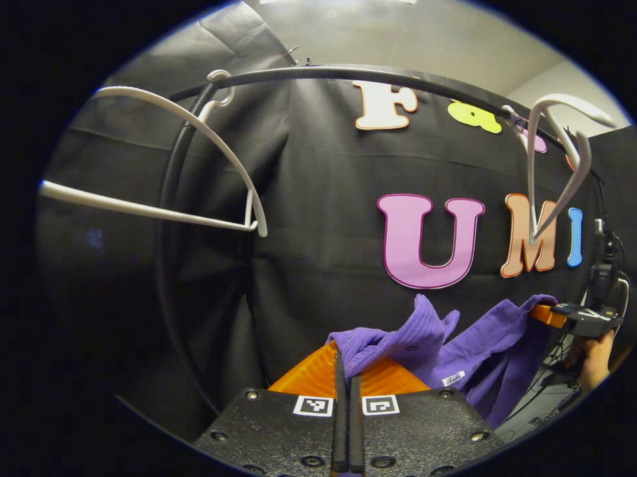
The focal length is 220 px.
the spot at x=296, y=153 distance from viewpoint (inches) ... 21.2
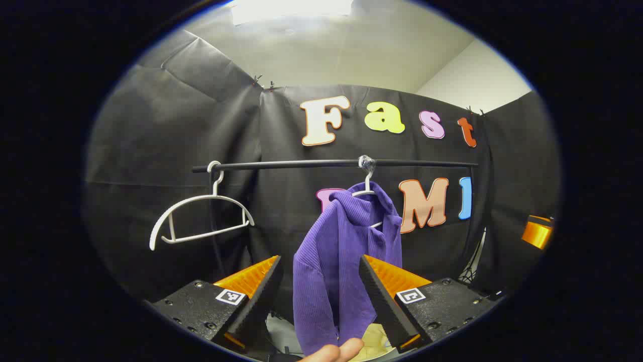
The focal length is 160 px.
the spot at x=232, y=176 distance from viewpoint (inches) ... 22.4
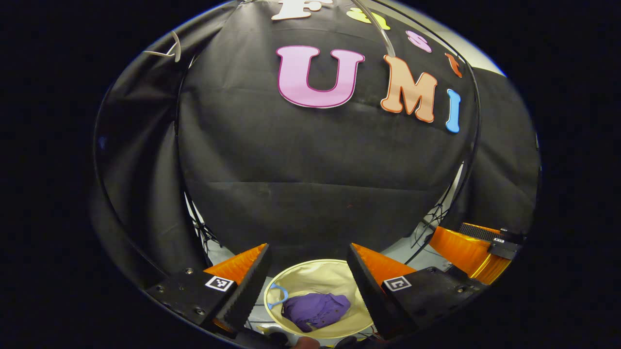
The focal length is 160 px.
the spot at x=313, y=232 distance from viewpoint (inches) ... 24.2
